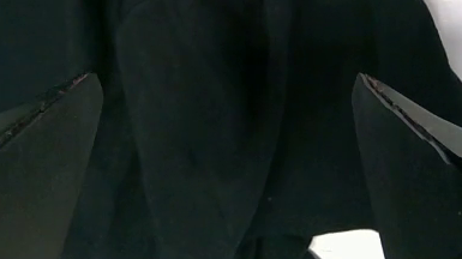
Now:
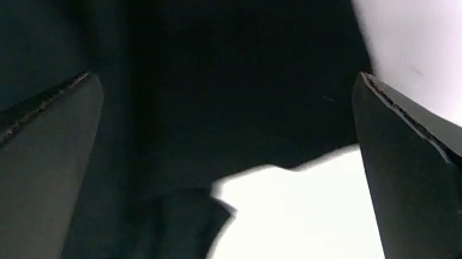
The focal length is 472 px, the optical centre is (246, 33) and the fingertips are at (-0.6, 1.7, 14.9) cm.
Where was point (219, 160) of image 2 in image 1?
[322, 214]
